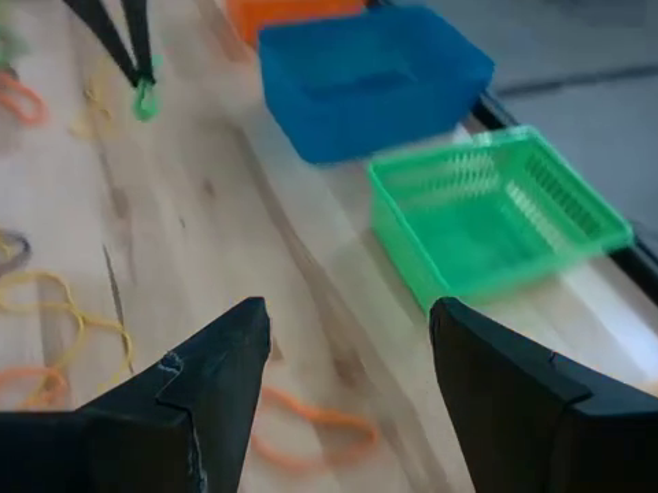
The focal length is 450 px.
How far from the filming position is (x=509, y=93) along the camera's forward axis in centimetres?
206.5

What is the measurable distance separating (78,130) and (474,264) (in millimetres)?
340

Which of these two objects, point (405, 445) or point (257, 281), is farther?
point (257, 281)

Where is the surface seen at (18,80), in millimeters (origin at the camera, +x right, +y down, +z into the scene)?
(-285, -153, 395)

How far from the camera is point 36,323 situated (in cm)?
26.3

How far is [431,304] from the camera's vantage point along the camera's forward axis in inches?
11.09

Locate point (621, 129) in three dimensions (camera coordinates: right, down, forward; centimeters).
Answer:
(130.3, -52.2, 200.8)

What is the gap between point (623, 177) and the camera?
5.882 ft

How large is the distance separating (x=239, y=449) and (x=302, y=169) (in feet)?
1.018

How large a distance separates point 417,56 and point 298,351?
0.343 meters

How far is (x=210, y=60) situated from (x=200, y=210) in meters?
0.206

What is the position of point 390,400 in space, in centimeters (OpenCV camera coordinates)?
(3.6, 9.1, 26.6)

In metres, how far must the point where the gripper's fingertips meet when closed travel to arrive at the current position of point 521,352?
0.042

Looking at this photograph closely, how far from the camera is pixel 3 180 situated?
326 mm

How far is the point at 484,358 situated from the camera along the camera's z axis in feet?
0.267

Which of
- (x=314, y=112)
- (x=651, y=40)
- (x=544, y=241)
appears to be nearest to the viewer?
(x=314, y=112)

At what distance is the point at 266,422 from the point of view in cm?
24.8

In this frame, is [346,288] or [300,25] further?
[300,25]

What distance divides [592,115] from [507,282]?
7.175ft

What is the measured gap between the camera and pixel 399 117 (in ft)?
1.213

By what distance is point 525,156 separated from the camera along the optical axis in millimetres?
356

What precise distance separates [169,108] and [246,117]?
70mm

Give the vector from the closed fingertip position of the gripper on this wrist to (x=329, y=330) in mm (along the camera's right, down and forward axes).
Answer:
(-7, 37, 179)

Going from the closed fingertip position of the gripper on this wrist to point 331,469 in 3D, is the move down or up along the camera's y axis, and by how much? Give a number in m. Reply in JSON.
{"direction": "down", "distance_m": 0.102}

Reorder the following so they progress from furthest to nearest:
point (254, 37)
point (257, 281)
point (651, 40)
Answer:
point (651, 40)
point (254, 37)
point (257, 281)

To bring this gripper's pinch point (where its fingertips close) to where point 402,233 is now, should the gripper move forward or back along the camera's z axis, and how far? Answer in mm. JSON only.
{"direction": "forward", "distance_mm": 170}

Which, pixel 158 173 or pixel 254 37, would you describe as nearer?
pixel 158 173
